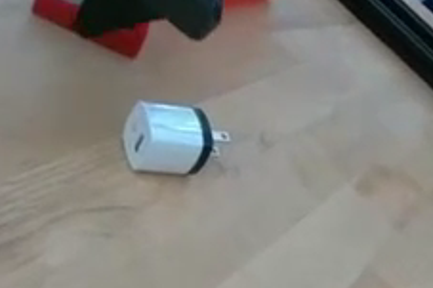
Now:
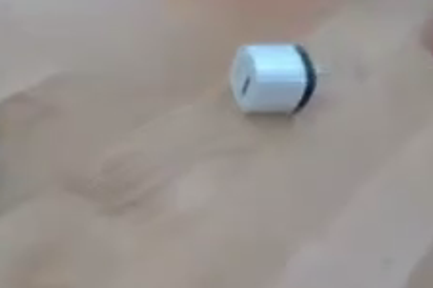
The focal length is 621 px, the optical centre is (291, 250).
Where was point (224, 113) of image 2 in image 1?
[111, 168]
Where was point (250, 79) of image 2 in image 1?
[144, 136]
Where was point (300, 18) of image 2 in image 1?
[208, 82]
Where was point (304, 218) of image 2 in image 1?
[182, 285]
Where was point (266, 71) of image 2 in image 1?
[161, 131]
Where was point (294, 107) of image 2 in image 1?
[188, 171]
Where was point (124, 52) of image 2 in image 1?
[13, 91]
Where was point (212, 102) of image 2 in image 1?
[102, 154]
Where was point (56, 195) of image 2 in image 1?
out of view
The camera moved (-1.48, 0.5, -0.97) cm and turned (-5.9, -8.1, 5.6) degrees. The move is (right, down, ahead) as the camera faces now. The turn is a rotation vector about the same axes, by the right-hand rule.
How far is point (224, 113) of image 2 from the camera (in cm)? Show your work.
Same point in image 1: (111, 168)
Lens distortion: small
Without the rotation = (111, 168) rotated by (5.9, 8.1, -5.6) degrees = (191, 119)
Parallax in x = 191 - 224 = -33 px
Pixels from centre = 191 - 291 = -100 px
Depth = (focal length · move right - pixels from centre · move ahead) / parallax = (621 · (-1.48) - (-100) · (-0.97)) / (-33) = (-919.08 - 97) / (-33) = -1016.08 / (-33) = 30.8 cm
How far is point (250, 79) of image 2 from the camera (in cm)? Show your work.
Same point in image 1: (144, 136)
Lens distortion: small
Without the rotation = (144, 136) rotated by (5.9, 8.1, -5.6) degrees = (218, 83)
Parallax in x = 218 - 250 = -32 px
Pixels from centre = 218 - 291 = -73 px
Depth = (focal length · move right - pixels from centre · move ahead) / parallax = (621 · (-1.48) - (-73) · (-0.97)) / (-32) = (-919.08 - 70.81) / (-32) = -989.89 / (-32) = 30.9 cm
